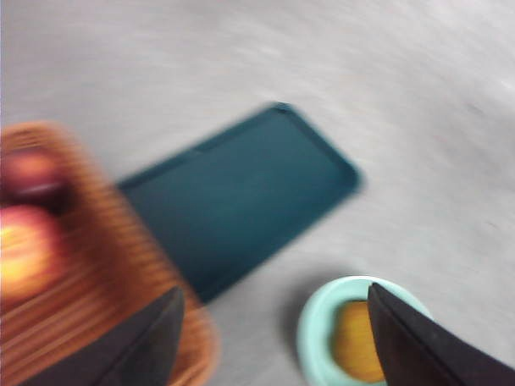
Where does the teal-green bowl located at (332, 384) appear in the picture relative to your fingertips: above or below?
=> In the picture, the teal-green bowl located at (332, 384) is below the fingertips.
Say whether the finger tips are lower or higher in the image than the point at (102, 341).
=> The finger tips are higher in the image.
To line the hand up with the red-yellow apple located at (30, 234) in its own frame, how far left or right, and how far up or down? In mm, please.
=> The gripper should go 194 mm left and 58 mm down.
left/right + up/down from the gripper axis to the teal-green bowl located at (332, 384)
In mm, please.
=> The alignment correction needed for the teal-green bowl located at (332, 384) in the gripper frame is 49 mm right and 206 mm down.
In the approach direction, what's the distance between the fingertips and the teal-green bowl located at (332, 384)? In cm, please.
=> Looks like 16.6 cm.
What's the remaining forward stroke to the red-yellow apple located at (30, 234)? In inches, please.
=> About 6.7 in, forward only.
